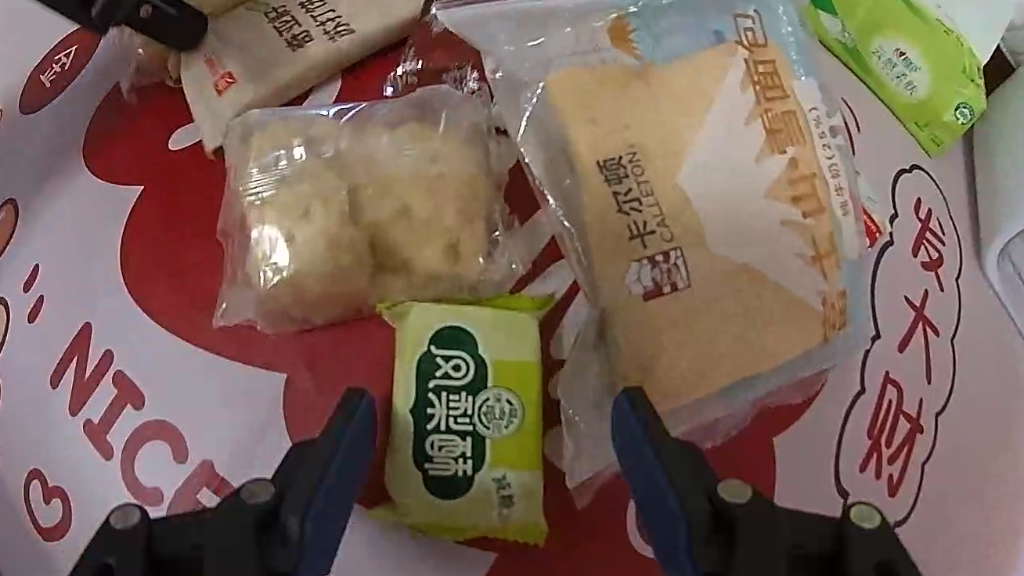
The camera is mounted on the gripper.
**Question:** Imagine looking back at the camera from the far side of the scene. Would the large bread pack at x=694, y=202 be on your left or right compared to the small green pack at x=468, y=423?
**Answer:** left

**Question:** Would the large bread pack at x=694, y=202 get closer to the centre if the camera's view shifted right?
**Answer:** yes

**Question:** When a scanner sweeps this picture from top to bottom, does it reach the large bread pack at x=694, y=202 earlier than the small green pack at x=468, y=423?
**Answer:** yes

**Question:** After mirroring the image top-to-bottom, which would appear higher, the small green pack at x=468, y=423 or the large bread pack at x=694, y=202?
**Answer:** the small green pack

